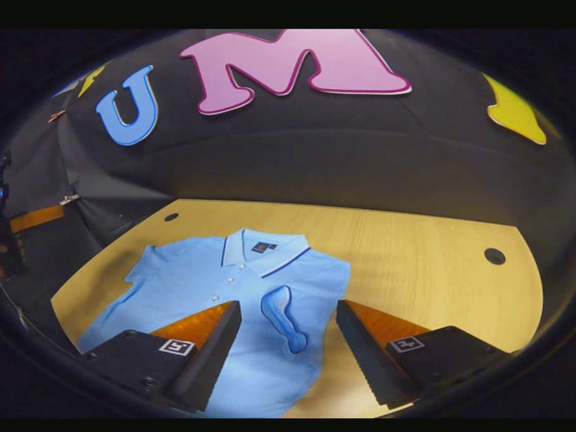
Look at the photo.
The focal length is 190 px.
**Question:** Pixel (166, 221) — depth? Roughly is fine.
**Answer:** 52 centimeters

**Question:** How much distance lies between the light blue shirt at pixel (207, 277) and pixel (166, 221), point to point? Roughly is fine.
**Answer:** 34 centimeters

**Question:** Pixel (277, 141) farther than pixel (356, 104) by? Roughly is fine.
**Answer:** 11 centimeters

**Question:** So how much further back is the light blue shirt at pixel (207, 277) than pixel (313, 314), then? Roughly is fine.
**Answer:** 8 centimeters

